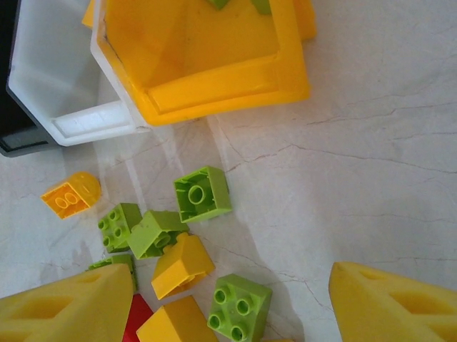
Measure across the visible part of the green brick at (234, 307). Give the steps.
Real size: about 3.5 cm
Edge pixels: (212, 303), (267, 315)
Size in the image = sqrt((267 - 212)^2 + (315 - 303)^2) = 56 px
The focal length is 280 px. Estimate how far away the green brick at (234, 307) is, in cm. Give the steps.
Distance = focal length * real size / size in the image = 280 * 3.5 / 56 = 17.5 cm
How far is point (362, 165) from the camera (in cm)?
16.3
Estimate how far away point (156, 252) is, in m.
0.21
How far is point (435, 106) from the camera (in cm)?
14.9
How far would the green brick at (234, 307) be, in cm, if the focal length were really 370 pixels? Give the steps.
Distance = focal length * real size / size in the image = 370 * 3.5 / 56 = 23.1 cm
